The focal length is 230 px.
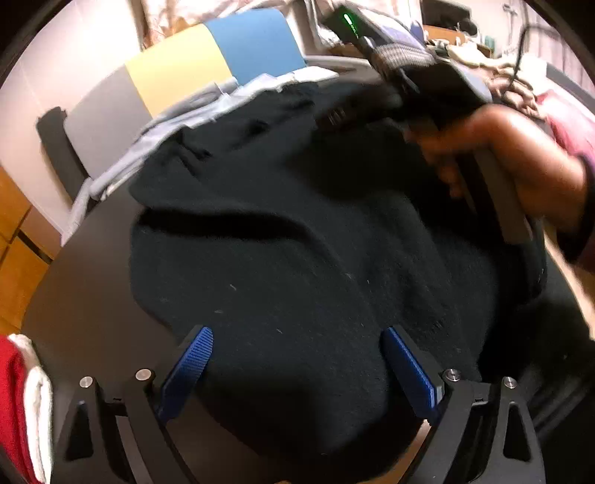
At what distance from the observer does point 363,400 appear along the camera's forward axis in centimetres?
8.9

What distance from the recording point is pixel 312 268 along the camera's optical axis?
0.441 ft

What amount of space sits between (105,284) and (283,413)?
247 mm

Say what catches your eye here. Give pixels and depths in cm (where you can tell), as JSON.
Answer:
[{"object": "black sweater", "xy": [297, 241], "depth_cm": 14.5}, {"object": "red-and-white cloth", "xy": [19, 402]}, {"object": "dark table", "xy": [85, 298]}]

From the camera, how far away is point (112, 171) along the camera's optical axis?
584mm

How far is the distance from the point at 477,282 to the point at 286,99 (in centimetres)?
35.2

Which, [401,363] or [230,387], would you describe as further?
[230,387]

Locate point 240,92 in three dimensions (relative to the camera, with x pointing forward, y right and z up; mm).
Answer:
(679, -212, 634)

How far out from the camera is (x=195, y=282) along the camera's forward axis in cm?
15.3

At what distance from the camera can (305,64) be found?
0.809 metres

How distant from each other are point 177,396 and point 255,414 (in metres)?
0.049

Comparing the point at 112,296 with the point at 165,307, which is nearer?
the point at 165,307

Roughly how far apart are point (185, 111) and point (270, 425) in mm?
939

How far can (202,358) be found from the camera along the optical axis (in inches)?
3.68

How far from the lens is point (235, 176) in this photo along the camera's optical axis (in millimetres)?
214

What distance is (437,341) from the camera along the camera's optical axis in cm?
9.5

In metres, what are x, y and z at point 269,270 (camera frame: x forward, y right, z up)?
(0.141, -0.017, -0.007)
